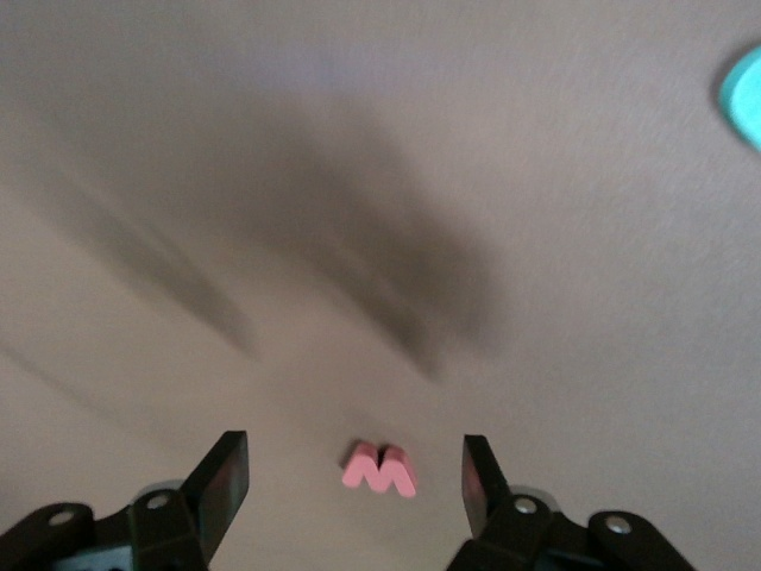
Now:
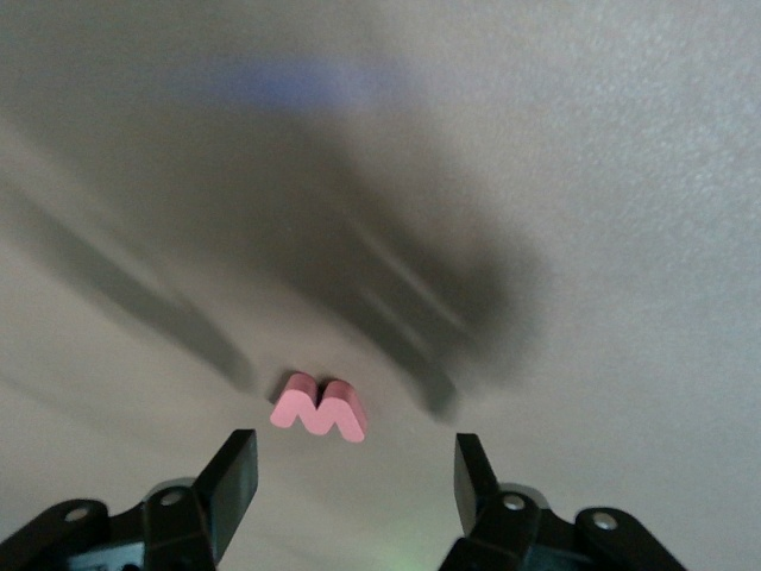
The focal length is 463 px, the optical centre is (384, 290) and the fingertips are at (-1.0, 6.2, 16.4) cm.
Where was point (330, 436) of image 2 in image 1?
[389, 492]
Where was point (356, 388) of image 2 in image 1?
[408, 453]
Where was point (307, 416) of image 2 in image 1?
[371, 477]
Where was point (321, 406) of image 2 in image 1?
[382, 467]
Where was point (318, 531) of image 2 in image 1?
out of view
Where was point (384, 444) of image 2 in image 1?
[430, 497]
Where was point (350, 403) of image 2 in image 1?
[404, 465]
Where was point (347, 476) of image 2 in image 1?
[403, 527]
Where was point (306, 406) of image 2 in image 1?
[370, 468]
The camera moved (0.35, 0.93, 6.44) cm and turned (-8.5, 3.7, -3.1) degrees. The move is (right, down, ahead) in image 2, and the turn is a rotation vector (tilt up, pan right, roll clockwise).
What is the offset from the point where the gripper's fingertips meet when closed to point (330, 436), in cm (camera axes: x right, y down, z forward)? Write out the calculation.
Same point in image 1: (389, 492)
Lens distortion: small, but the shift is too small to rely on once the turn is undone
Depth ≈ 18.3 cm
Right of the camera = (x − centre x) × depth / focal length = (330 − 384) × 18.3 / 463 = -2.1 cm
Down from the camera = (y − centre y) × depth / focal length = (436 − 290) × 18.3 / 463 = 5.8 cm
Offset = (right, down, depth) − fingertips = (-2.1, 5.8, 18.3) − (-1.0, 6.2, 16.4) = (-1.1, -0.4, 1.9) cm
Between the fingers? no
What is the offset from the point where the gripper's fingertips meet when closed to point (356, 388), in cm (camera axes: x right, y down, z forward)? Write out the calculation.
Same point in image 1: (408, 453)
Lens distortion: small, but the shift is too small to rely on once the turn is undone
Depth ≈ 16.2 cm
Right of the camera = (x − centre x) × depth / focal length = (356 − 384) × 16.2 / 463 = -1.0 cm
Down from the camera = (y − centre y) × depth / focal length = (388 − 290) × 16.2 / 463 = 3.4 cm
Offset = (right, down, depth) − fingertips = (-1.0, 3.4, 16.2) − (-1.0, 6.2, 16.4) = (0.0, -2.8, -0.2) cm
Between the fingers? no
